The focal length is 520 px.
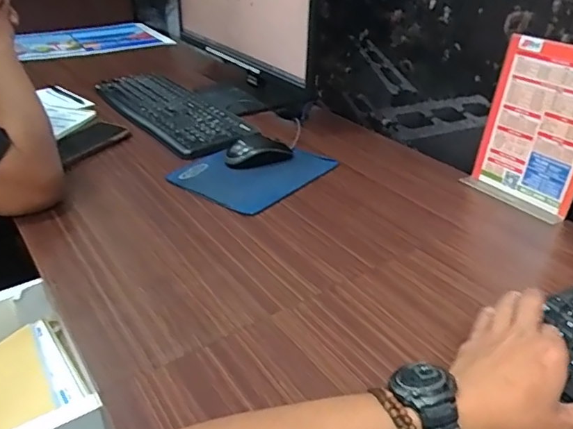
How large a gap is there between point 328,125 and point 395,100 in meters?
0.137

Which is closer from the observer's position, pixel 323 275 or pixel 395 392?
pixel 395 392

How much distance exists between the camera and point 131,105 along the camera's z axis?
102.0 cm

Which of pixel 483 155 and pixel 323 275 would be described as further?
pixel 483 155

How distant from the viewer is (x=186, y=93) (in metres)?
1.038

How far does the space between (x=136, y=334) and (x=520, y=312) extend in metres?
0.354

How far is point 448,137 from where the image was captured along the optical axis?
848 mm

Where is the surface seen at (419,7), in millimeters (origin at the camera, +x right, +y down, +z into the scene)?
(213, -332, 827)

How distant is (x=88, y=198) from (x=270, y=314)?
32.8cm

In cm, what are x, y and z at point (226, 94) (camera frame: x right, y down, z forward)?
(-12.1, -24.2, 105.0)

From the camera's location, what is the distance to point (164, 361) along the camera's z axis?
470 mm

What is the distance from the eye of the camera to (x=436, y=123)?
859 mm

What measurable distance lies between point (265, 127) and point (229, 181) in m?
0.253

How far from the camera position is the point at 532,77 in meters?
0.695

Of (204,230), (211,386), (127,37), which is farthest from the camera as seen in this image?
(127,37)

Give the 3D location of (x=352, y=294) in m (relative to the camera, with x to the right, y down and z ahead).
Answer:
(0.070, 0.085, 0.548)

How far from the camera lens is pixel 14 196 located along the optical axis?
68.2cm

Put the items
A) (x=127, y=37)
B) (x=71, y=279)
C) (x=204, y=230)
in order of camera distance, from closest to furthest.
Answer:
(x=71, y=279) → (x=204, y=230) → (x=127, y=37)

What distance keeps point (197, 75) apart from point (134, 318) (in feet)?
3.341

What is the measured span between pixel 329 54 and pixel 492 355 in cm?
75.6

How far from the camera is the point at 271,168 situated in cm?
80.7

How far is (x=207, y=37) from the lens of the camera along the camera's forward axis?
3.778ft

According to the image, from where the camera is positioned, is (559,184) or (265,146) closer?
(559,184)
